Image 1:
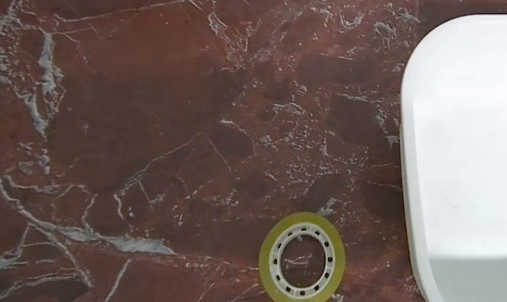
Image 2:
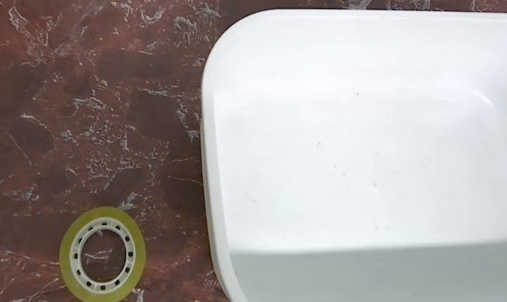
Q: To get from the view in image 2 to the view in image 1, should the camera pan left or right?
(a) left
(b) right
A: a
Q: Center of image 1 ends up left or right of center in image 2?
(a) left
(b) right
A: a
